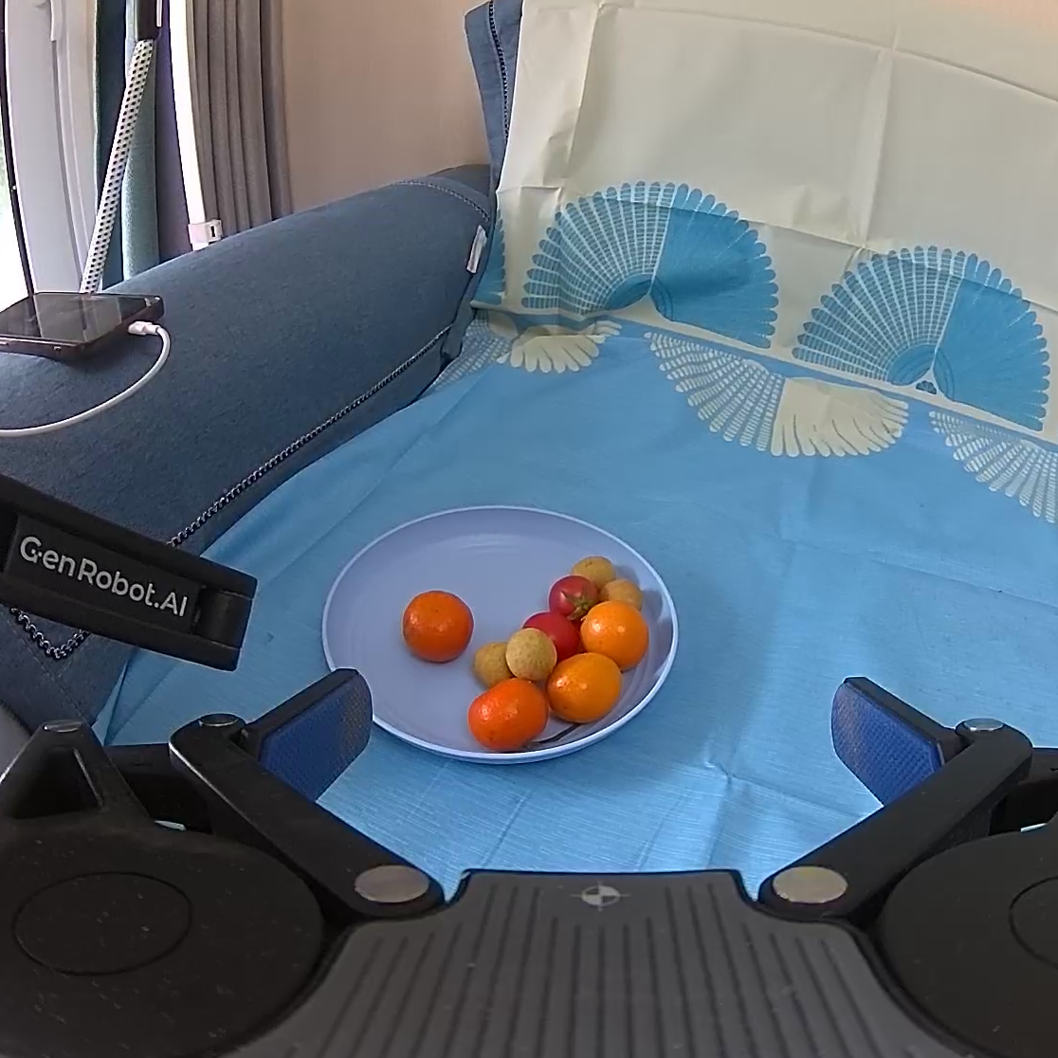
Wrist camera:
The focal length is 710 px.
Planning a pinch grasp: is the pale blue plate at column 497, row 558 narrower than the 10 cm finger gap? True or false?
False
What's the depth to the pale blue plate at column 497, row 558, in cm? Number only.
43.9
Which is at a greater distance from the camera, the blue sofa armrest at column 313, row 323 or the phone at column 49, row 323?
blue sofa armrest
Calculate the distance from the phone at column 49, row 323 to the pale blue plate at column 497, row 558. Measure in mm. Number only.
334
